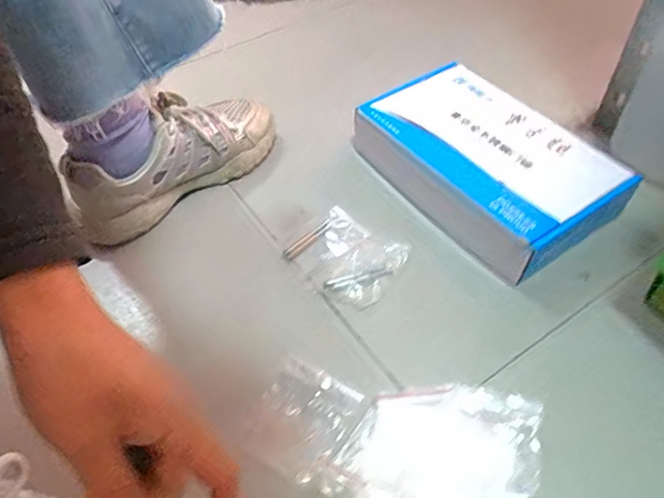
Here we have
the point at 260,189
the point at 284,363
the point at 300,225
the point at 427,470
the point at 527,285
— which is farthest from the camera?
the point at 260,189

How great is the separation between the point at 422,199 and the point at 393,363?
181mm

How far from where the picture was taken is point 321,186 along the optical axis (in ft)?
2.15

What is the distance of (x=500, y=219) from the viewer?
0.47m

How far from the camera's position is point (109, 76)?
0.43m

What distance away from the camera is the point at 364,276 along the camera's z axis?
49.0cm

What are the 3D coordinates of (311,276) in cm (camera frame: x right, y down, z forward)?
(-2.0, 2.5, 49.7)

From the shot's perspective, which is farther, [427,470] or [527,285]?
[527,285]

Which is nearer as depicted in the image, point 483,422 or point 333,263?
point 483,422

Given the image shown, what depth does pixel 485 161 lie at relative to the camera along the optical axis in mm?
540

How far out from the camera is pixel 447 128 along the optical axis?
568 millimetres

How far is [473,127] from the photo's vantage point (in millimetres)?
539

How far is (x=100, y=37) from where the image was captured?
1.361 ft

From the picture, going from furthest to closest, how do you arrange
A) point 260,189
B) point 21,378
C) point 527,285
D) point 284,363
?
point 260,189 > point 527,285 > point 284,363 > point 21,378

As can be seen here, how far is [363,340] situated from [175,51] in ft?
0.98

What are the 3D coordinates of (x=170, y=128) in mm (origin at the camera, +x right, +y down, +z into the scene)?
(-154, -115, 505)

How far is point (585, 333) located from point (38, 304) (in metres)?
0.41

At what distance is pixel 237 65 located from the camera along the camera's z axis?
3.029 ft

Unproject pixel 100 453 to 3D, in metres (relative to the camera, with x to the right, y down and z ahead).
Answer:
(-0.092, 0.081, 0.210)

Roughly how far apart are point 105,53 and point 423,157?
0.29m

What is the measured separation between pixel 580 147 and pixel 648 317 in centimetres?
17.1

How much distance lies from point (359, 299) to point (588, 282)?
207 mm

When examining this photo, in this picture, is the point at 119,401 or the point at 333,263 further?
the point at 333,263
